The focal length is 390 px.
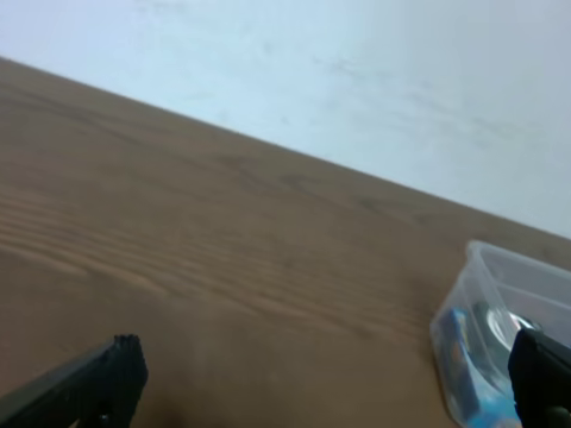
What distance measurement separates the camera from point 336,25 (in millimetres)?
517

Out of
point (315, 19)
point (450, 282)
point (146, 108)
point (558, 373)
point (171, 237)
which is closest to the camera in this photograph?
point (558, 373)

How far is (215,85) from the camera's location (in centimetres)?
57.0

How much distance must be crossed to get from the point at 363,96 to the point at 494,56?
0.632 ft

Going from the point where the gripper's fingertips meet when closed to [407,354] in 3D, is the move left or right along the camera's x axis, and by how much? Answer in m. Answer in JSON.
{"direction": "right", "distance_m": 0.101}

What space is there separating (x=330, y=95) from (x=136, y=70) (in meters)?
0.279

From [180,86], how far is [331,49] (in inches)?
8.80

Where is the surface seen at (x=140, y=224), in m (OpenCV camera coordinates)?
(-0.133, 0.009, 0.373)

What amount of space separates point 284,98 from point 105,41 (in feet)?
0.837

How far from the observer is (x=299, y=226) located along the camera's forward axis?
1.462ft

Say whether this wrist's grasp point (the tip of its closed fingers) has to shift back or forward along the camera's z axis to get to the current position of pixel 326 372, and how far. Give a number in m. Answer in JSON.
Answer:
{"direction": "forward", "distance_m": 0.200}

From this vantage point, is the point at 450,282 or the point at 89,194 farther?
the point at 450,282

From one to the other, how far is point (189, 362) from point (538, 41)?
23.36 inches

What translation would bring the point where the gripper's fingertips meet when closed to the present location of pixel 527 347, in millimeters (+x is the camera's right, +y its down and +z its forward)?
(47, -4, -12)

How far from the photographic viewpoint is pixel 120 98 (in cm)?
57.7

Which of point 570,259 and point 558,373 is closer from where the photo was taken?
point 558,373

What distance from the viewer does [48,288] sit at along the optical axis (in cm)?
28.9

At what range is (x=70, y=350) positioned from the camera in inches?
10.08

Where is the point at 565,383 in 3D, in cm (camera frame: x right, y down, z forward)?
(5.4, 3.3, 6.9)

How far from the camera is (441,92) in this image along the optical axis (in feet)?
1.820

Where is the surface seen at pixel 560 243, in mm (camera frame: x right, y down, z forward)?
(494, 52, 647)

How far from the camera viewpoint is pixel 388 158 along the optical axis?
61.7cm

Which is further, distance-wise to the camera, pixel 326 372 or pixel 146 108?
pixel 146 108

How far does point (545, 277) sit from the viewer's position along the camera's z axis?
0.339 meters

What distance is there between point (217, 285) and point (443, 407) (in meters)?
0.210

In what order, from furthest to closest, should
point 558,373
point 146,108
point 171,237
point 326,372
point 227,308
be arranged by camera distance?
point 146,108 → point 171,237 → point 227,308 → point 326,372 → point 558,373

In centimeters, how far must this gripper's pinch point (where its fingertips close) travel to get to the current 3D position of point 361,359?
24.3
